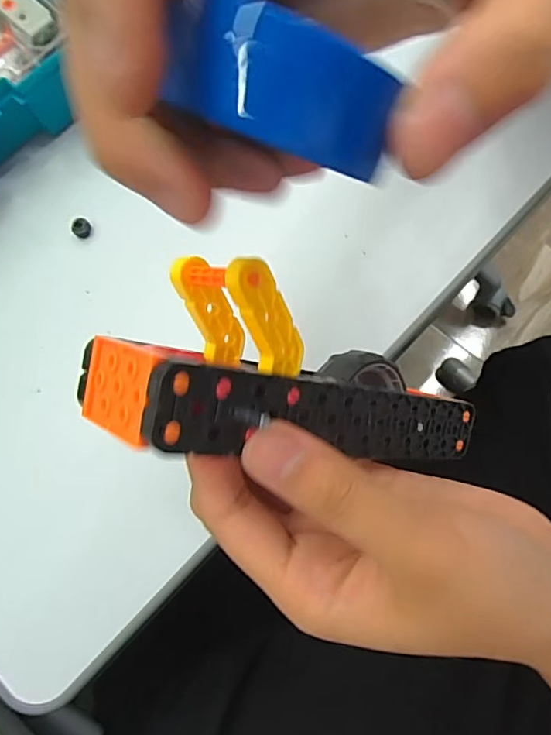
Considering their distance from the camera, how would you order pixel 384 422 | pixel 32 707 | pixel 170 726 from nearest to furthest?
1. pixel 384 422
2. pixel 32 707
3. pixel 170 726

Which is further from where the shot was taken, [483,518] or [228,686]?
[228,686]

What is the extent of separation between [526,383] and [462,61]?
382 millimetres

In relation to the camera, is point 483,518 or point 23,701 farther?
point 23,701

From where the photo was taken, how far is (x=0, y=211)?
32.7 cm

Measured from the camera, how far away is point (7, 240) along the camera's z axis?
324 millimetres

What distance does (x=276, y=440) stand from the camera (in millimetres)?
144

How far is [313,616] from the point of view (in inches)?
6.29

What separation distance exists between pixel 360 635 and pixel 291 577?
28 mm

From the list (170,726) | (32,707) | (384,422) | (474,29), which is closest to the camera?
(474,29)

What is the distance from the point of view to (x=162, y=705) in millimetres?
308

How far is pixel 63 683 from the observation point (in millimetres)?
257

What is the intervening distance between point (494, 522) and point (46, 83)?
1.041ft

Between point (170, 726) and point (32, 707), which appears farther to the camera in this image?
point (170, 726)

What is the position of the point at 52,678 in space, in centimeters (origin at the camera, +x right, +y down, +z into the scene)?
(-10.9, 15.4, 25.8)

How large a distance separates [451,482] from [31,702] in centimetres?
22.5

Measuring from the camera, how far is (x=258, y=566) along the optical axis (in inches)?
6.47

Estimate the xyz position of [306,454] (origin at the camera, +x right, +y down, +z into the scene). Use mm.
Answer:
(9, 24, 146)

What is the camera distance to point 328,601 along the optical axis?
159mm

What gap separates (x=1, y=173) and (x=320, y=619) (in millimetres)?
315

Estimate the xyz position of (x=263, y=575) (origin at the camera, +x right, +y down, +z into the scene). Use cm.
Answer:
(-0.4, 6.6, 16.4)

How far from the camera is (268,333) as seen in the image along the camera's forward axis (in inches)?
6.18
